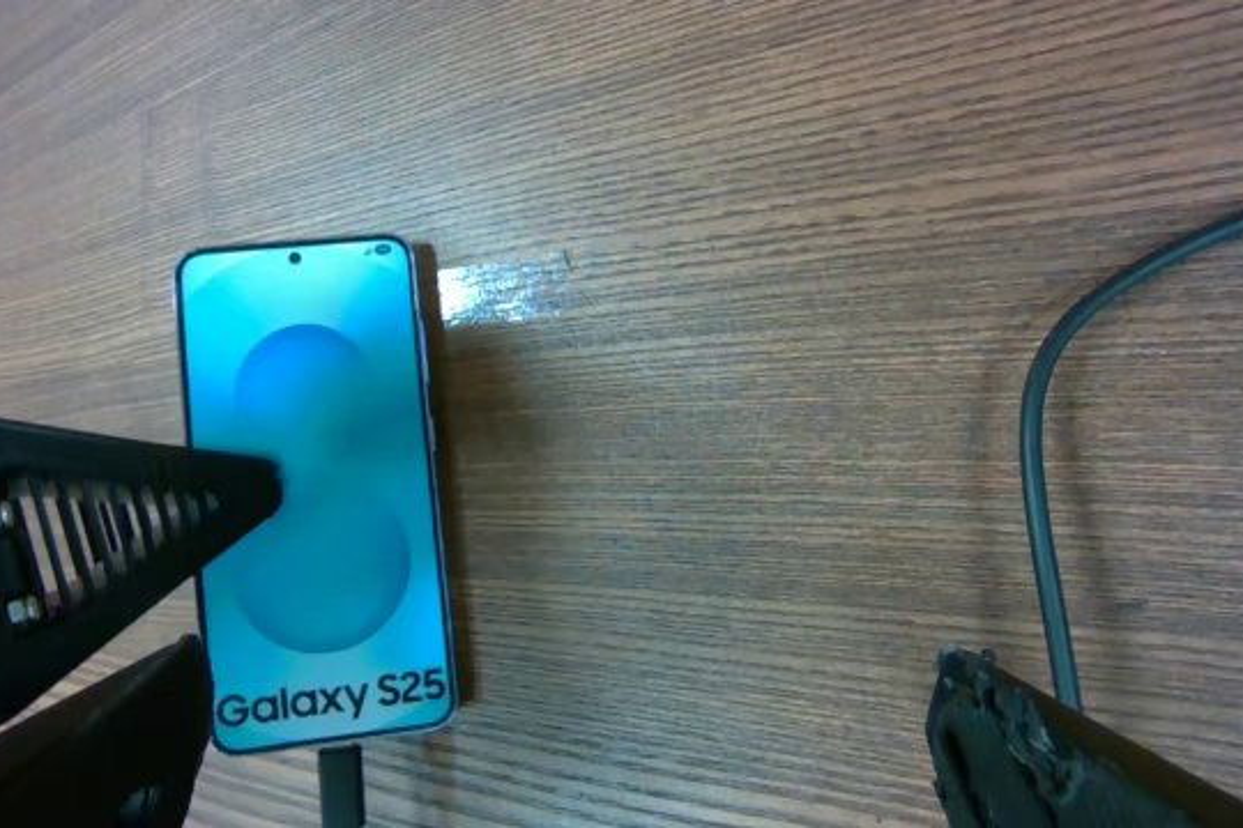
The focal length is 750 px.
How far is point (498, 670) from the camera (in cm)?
21.3
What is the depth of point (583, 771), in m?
0.200
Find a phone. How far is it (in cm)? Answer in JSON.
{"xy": [307, 378], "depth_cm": 20.9}
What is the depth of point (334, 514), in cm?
20.7
